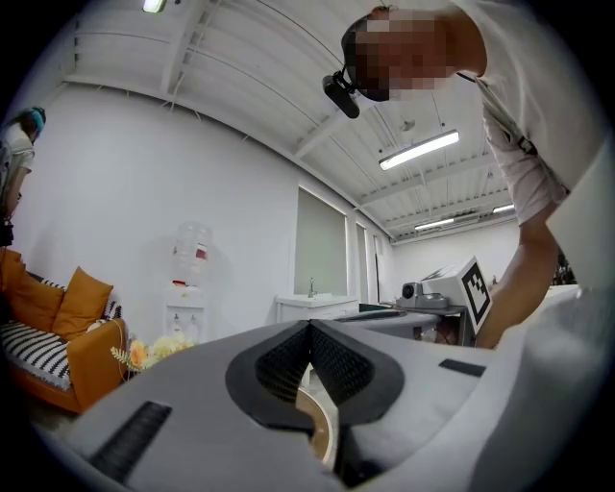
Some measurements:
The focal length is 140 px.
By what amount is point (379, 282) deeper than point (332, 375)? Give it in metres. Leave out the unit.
3.86
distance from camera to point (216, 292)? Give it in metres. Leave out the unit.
1.15
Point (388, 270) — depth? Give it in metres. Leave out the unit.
4.47
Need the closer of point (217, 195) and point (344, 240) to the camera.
point (217, 195)
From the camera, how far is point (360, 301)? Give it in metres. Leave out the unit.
3.15
